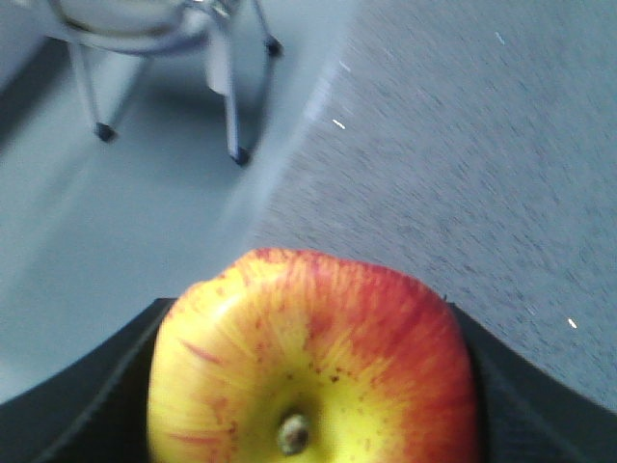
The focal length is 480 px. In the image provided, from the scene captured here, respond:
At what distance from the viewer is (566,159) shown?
467mm

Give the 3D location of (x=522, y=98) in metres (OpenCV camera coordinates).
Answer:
(0.230, -0.126, 0.511)

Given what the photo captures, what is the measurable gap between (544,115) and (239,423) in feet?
1.67

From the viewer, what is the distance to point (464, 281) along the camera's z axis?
16.40 inches

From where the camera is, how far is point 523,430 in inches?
2.76

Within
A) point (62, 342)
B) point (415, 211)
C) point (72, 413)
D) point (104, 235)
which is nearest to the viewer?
point (72, 413)

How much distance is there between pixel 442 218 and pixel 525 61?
228 mm

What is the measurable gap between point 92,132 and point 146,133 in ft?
0.64

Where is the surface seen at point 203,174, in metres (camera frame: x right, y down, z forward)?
(-0.331, -0.137, 1.537)

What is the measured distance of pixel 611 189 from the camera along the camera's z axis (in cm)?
44.7

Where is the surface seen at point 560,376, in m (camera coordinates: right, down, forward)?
(0.193, 0.122, 0.364)

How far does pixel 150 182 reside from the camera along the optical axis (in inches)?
60.63

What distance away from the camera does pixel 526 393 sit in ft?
0.25

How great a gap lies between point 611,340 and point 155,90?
165.9 cm

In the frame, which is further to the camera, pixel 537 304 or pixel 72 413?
pixel 537 304

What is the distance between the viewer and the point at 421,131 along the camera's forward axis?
502mm

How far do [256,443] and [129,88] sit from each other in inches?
72.94

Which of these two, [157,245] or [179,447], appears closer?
[179,447]

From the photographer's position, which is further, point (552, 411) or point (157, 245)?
point (157, 245)

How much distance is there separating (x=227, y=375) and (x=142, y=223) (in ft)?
4.83

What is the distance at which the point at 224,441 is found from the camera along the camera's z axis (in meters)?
0.08

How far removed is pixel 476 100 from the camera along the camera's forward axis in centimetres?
51.5

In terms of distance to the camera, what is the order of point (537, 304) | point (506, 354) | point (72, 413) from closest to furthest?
point (72, 413), point (506, 354), point (537, 304)
